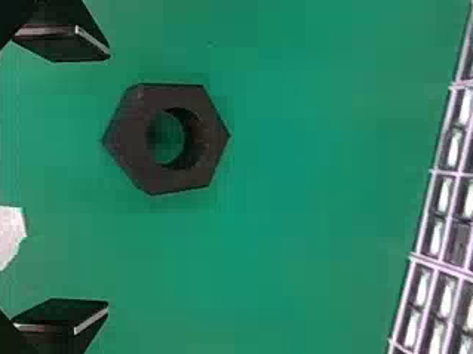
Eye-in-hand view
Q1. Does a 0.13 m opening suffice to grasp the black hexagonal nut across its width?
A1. yes

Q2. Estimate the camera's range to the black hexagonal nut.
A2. 0.254 m

